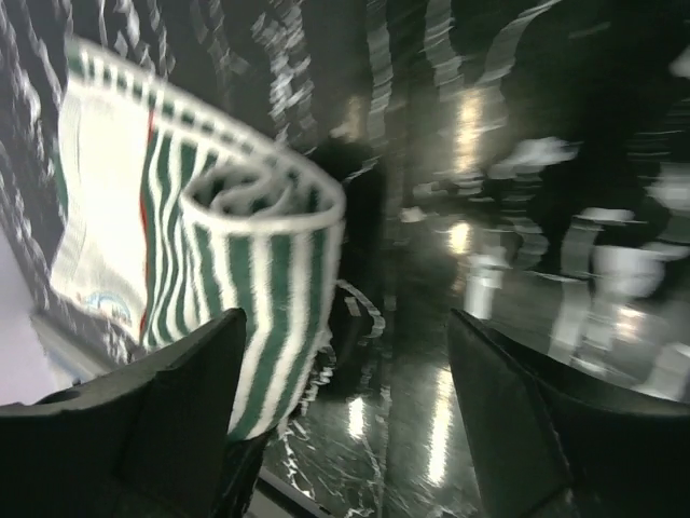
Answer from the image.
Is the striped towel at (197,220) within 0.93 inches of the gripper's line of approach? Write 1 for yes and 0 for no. 0
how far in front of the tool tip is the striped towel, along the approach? I'd say 1.5 inches.
